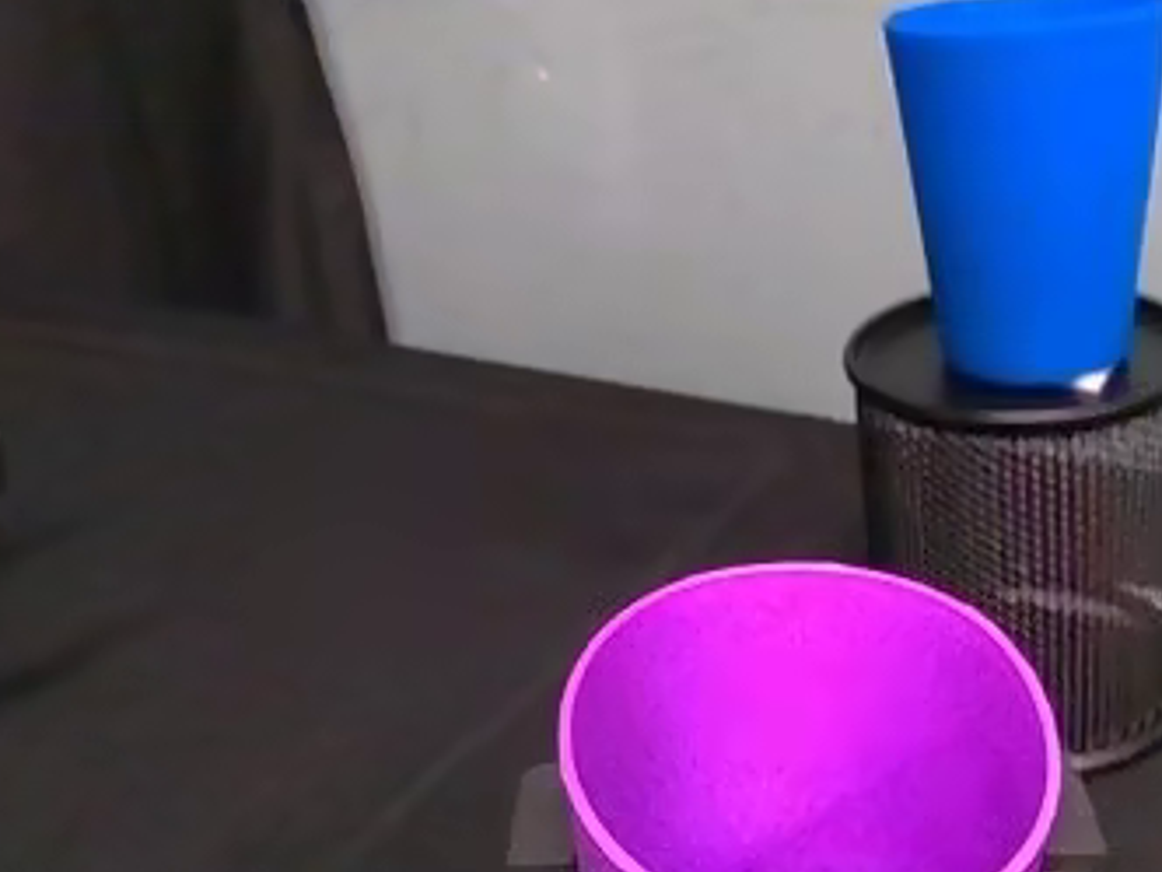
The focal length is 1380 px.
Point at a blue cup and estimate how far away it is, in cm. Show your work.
Location: (1030, 89)
Opposite edges: (915, 187), (1149, 187)
Span in pixels = 1149 - 915 = 234 px
Physical span: about 5.1 cm
Distance = focal length * physical span / span in pixels = 1380 * 5.1 / 234 = 30.1 cm
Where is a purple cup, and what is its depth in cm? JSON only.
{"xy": [813, 768], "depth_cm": 17.0}
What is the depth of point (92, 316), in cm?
76.7
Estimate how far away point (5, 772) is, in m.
0.382
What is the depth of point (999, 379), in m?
0.321
